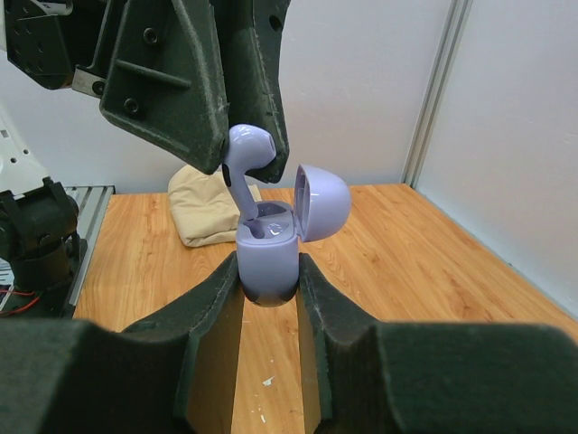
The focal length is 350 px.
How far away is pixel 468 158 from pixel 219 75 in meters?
0.766

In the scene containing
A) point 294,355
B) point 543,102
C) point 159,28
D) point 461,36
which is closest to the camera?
point 159,28

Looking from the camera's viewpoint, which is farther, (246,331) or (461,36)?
(461,36)

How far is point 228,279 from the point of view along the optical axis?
0.111 m

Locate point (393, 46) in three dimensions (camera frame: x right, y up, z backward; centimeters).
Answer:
(23.3, 36.6, -76.0)

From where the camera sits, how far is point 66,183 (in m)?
0.729

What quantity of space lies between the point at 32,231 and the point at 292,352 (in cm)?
33.6

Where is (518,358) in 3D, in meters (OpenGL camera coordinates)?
(0.021, -0.013, -0.032)

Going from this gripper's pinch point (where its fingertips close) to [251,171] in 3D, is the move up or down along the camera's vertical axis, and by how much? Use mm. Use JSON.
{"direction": "up", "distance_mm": 33}

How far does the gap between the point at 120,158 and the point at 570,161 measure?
0.819 m

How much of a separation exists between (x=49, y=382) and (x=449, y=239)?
75.6 centimetres

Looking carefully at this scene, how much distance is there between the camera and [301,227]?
0.115 meters

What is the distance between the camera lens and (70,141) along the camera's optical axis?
0.690 m

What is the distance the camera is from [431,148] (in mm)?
870

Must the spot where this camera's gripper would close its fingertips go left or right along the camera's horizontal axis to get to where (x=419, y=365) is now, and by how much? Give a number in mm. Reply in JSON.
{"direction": "right", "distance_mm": 18}

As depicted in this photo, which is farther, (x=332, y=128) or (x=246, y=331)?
(x=332, y=128)

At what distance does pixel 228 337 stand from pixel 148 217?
2.028 feet

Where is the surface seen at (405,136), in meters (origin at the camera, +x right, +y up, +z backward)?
(0.301, 0.197, -0.888)

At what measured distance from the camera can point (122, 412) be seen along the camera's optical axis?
4.4 cm

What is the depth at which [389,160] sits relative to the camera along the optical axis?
0.911 metres

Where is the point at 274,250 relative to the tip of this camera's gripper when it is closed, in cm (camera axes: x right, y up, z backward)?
(0.3, 0.9, 4.1)

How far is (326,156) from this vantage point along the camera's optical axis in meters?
0.857

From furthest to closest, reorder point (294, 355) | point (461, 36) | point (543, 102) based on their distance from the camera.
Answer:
1. point (461, 36)
2. point (543, 102)
3. point (294, 355)

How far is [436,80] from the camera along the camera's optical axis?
811mm

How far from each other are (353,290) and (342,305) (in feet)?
1.543

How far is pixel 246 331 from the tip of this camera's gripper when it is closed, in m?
0.336

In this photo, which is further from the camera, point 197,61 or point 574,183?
point 574,183
